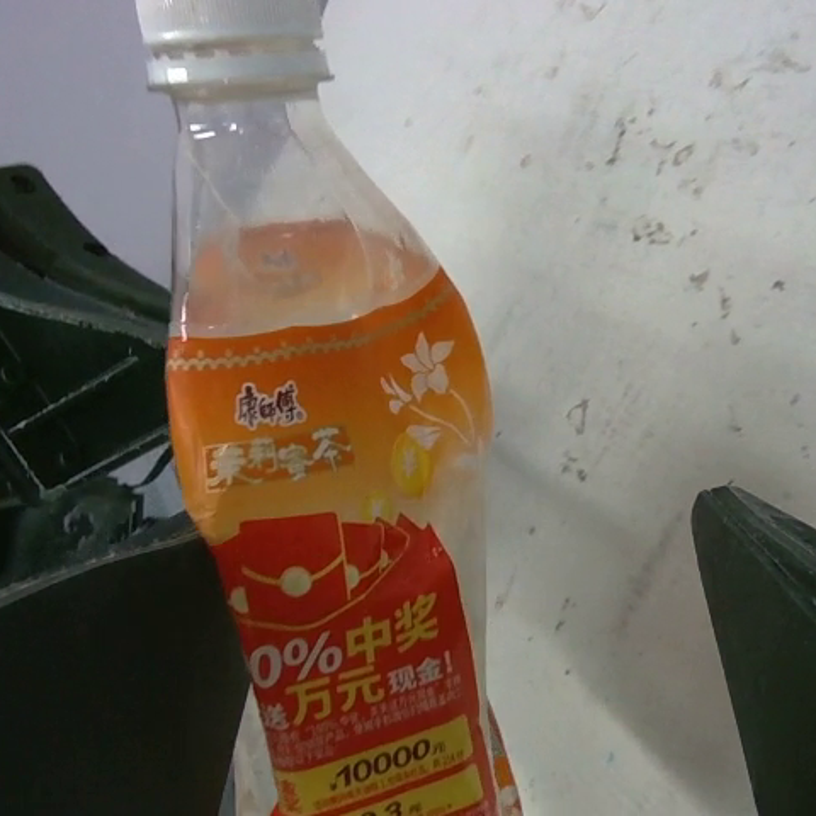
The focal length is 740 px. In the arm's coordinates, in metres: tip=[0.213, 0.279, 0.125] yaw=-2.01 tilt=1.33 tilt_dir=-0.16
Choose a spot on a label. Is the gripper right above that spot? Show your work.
Label: at (330, 415)
Where the gripper would land: (787, 551)
Offset right in the picture: about 0.027 m (as if seen from straight overhead; perspective puts the point's pixel left of the landing spot)
Offset up in the picture: about -0.001 m
Picture right, in the arm's axes = (cos(yaw), sin(yaw)) = (cos(-2.01), sin(-2.01)) = (-0.425, -0.905)
Picture up, in the arm's axes = (-sin(yaw), cos(yaw)) = (0.905, -0.425)
Move = offset right * picture right + offset up * picture up = 0.027 * (-0.425, -0.905) + (-0.001) * (0.905, -0.425) = (-0.012, -0.024) m
Goal = tip + move = (0.213, 0.279) + (-0.012, -0.024) = (0.201, 0.255) m
Distance to move = sqrt((-0.012)^2 + (-0.024)^2) = 0.027 m
Lined up (within 0.02 m)? 0.027 >= 0.02, so no
